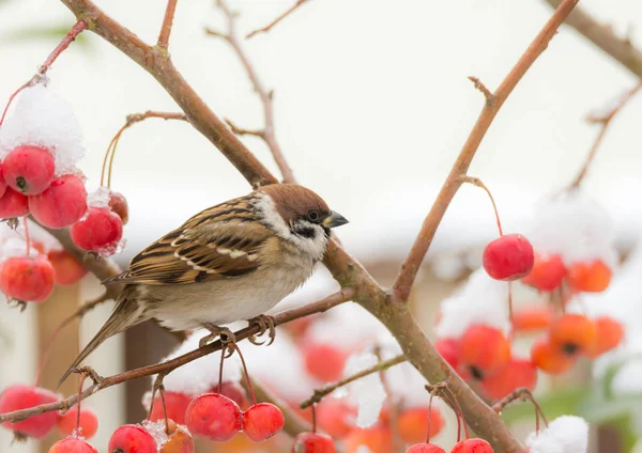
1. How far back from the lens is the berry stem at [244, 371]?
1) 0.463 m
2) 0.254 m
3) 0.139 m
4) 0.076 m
1
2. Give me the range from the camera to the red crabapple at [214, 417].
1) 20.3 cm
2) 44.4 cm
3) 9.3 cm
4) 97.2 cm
2
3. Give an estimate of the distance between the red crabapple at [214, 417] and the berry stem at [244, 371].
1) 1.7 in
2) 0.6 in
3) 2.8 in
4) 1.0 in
4
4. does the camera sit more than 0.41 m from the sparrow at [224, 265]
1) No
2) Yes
2
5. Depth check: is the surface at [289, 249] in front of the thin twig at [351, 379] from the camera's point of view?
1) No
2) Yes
1
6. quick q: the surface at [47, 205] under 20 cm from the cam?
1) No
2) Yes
1
